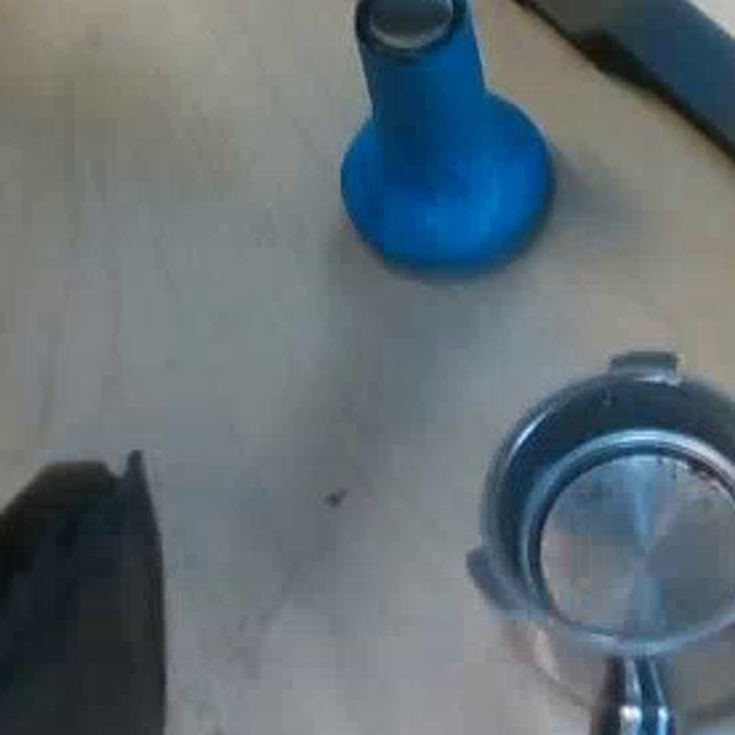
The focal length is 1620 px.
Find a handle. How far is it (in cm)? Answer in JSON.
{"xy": [637, 725], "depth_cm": 30.4}
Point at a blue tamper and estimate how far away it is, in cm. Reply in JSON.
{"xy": [448, 166], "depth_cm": 36.9}
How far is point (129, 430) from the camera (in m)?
0.38
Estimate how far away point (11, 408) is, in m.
0.38
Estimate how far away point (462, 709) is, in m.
0.33
